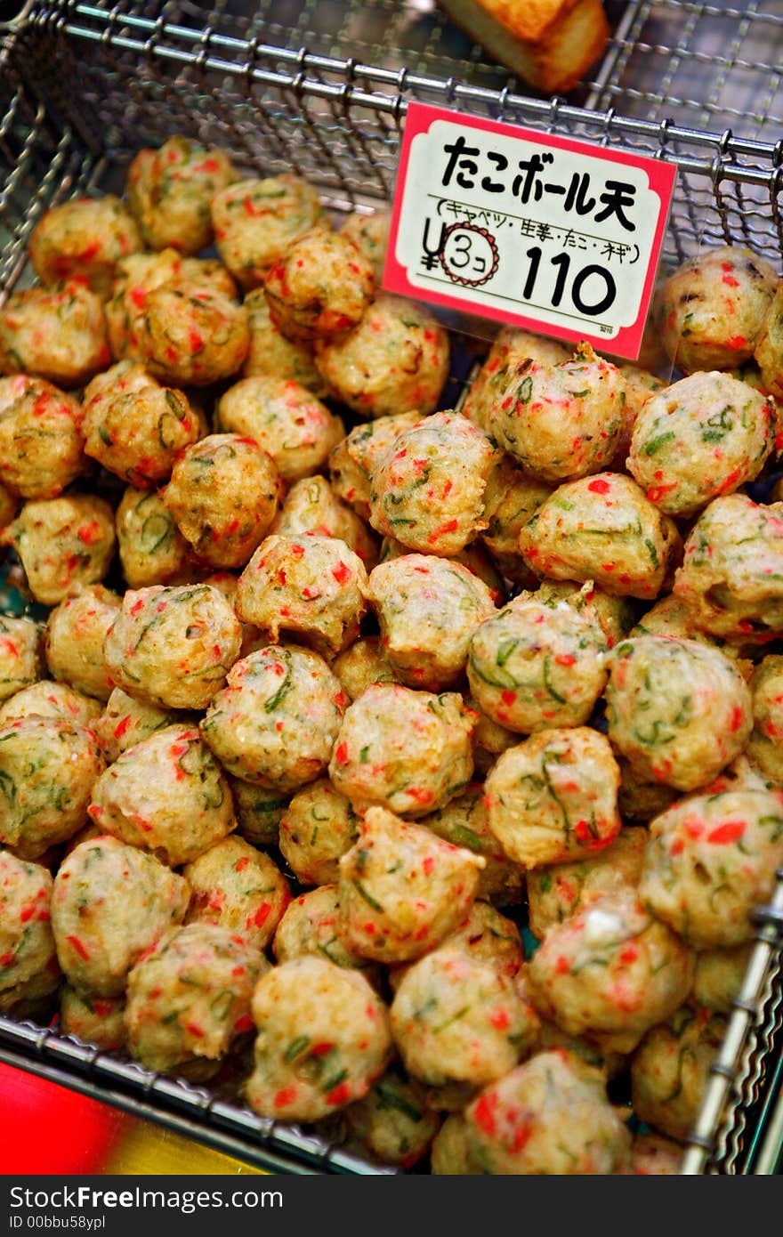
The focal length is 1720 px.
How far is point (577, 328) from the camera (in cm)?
58.8
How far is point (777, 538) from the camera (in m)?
0.514
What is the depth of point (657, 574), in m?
0.543
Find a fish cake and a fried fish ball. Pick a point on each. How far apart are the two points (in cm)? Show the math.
Fish cake: at (610, 971), depth ≈ 47.3 cm
Fried fish ball: at (545, 1121), depth ≈ 45.6 cm
Difference in the image plane ≈ 4.1 cm
Depth difference = 47.3 − 45.6 = 1.7 cm
Distance = √(difference in the image plane² + depth difference²) = √(4.1² + 1.7²) = 4.4 cm
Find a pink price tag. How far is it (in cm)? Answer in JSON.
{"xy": [527, 227], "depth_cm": 58.8}
